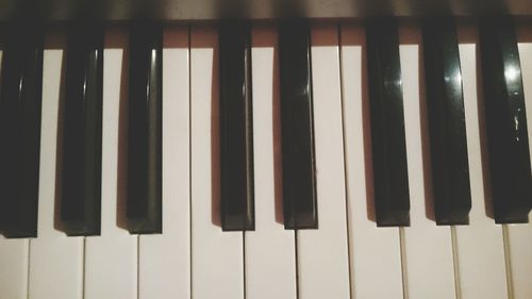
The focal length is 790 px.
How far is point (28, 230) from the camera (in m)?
0.345
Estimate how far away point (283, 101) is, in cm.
35.6
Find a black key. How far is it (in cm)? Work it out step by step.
Position in the image: (82, 132)
Endpoints: (80, 234), (84, 26)
Size in the image = sqrt((84 - 80)^2 + (234 - 26)^2) = 208 px
Real size ≈ 9.2 cm
Depth = focal length * real size / size in the image = 790 * 9.2 / 208 = 34.9 cm
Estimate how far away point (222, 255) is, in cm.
34.9
